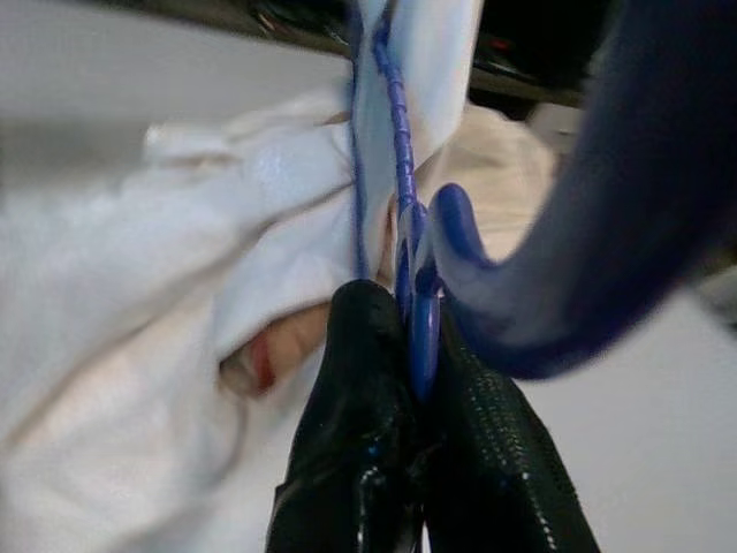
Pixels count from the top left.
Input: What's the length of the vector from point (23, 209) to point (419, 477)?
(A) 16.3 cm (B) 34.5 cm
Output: (B) 34.5 cm
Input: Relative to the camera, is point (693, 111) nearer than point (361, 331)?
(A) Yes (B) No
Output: (A) Yes
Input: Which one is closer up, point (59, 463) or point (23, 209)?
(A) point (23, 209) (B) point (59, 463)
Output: (B) point (59, 463)
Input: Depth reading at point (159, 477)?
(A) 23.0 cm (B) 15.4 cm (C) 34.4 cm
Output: (A) 23.0 cm
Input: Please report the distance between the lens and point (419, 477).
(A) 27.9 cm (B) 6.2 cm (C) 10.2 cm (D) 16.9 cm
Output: (B) 6.2 cm
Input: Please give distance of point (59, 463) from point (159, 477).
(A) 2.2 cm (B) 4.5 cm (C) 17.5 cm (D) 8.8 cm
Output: (B) 4.5 cm
